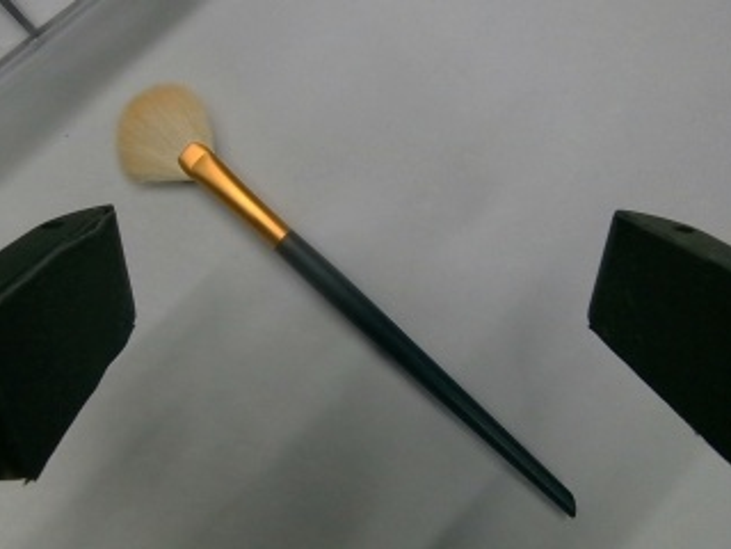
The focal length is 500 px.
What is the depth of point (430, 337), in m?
0.140
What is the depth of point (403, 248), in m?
0.142
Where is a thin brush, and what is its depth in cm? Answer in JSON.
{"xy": [167, 154], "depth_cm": 13.8}
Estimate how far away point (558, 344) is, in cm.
14.2
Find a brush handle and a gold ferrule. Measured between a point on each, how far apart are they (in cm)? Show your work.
Brush handle: at (298, 252), depth ≈ 13.7 cm
Gold ferrule: at (199, 163), depth ≈ 13.6 cm
Gap in the image plane ≈ 3.6 cm
Depth gap = 13.7 - 13.6 = 0.1 cm
Distance = √(gap in the image plane² + depth gap²) = √(3.6² + 0.1²) = 3.6 cm
